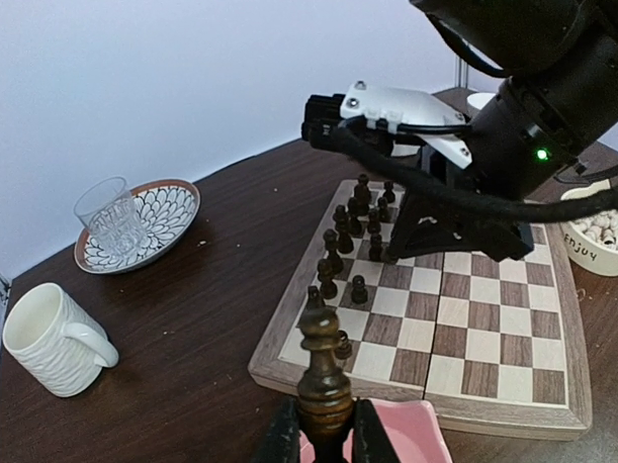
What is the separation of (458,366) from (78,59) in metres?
0.621

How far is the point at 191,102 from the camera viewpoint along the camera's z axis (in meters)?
0.531

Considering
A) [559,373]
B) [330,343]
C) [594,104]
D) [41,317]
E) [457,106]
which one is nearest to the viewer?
[330,343]

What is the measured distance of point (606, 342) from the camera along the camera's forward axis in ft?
0.758

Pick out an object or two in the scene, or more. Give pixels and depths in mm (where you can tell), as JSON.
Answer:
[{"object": "white mug", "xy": [54, 340], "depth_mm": 250}, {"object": "patterned plate", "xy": [177, 202], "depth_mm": 501}, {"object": "glass", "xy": [112, 216]}]

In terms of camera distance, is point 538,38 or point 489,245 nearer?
point 538,38

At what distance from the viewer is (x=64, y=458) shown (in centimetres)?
22.3

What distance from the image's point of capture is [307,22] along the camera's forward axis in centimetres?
55.8

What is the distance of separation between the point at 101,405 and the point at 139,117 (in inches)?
17.05

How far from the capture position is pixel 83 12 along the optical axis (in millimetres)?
364

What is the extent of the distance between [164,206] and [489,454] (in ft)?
1.714

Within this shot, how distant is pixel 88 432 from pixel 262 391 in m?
0.188

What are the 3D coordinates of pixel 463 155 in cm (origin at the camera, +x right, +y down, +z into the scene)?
(8.1, -4.1, 16.4)

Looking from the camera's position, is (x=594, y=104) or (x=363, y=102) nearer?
(x=594, y=104)

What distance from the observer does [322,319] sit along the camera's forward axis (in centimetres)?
8.6

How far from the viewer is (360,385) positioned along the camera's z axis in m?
0.239

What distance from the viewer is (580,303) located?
27.2cm

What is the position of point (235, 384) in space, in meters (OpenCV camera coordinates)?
(-0.067, 0.137, 0.280)
